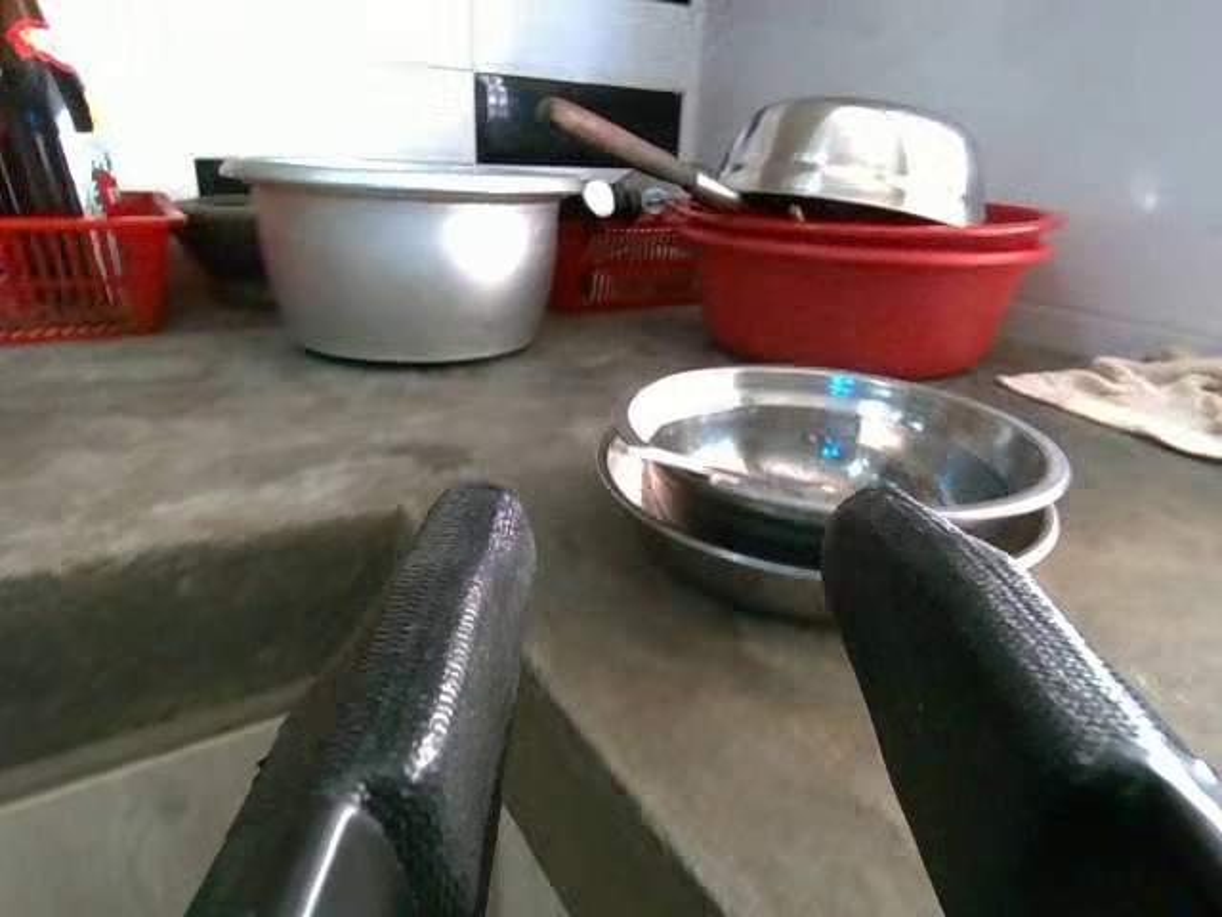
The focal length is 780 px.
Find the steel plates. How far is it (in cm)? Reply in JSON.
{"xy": [841, 470], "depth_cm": 32.5}
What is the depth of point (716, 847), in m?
0.17
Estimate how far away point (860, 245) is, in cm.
48.4
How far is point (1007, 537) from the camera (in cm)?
24.9
